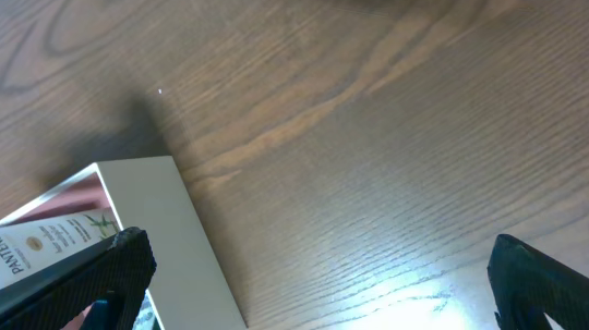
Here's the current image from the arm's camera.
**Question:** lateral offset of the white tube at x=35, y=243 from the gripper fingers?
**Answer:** left: 7.7 inches

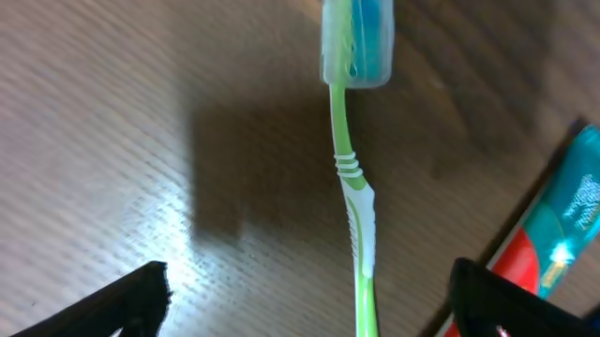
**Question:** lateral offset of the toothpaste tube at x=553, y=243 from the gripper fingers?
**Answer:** right: 4.0 inches

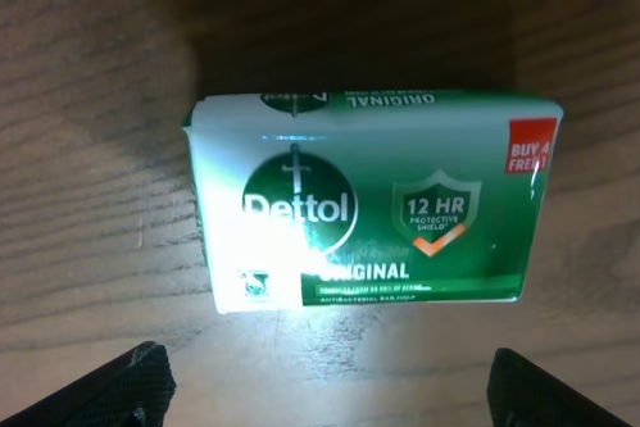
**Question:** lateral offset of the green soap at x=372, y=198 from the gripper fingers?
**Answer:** right: 0.5 inches

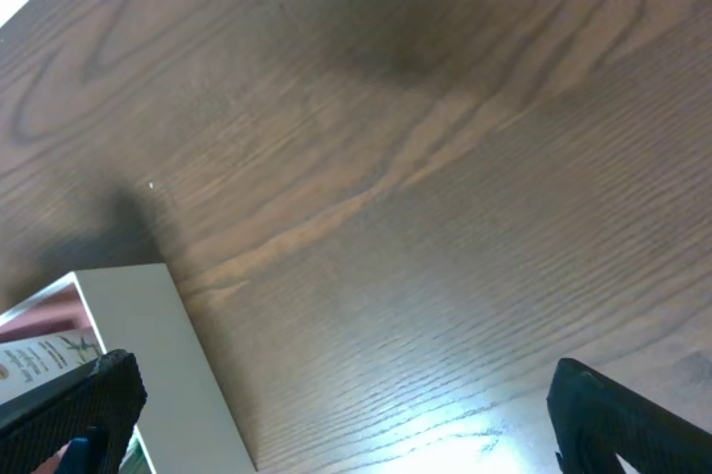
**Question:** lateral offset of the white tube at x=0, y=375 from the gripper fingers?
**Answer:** left: 7.6 inches

